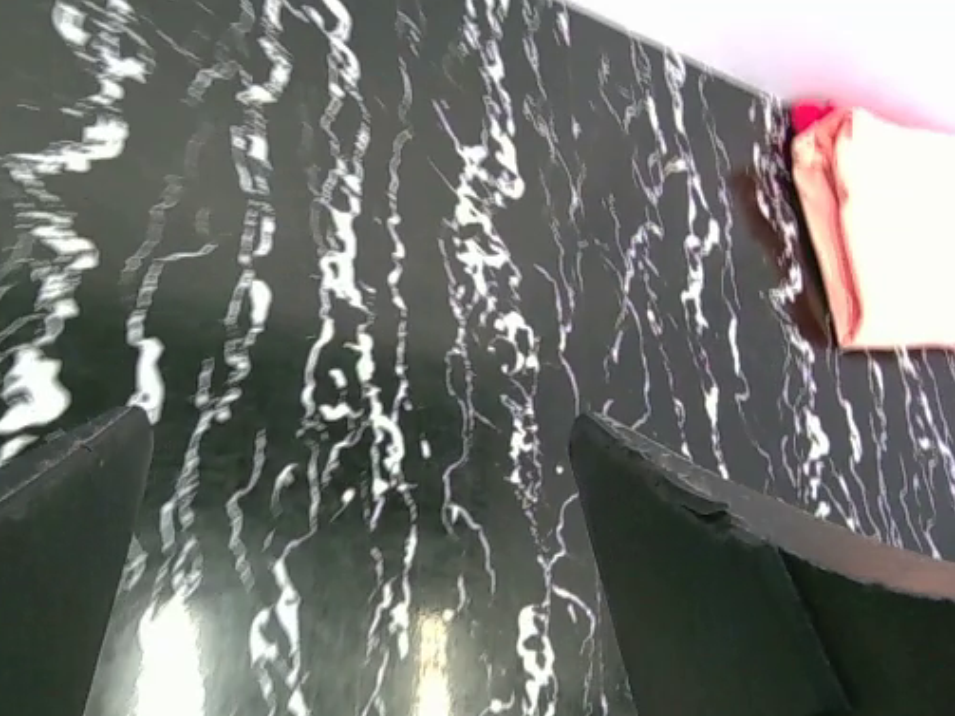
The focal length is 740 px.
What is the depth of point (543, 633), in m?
0.45
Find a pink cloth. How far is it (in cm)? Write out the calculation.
Location: (887, 187)
Edge pixels: (882, 120), (882, 348)
Apparent size = 348 - 120 = 228 px
Physical size ≈ 22.1 cm
Distance = focal length · physical size / apparent size = 740 · 22.1 / 228 = 71.7 cm
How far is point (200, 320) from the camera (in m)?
0.41
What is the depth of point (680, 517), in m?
0.10
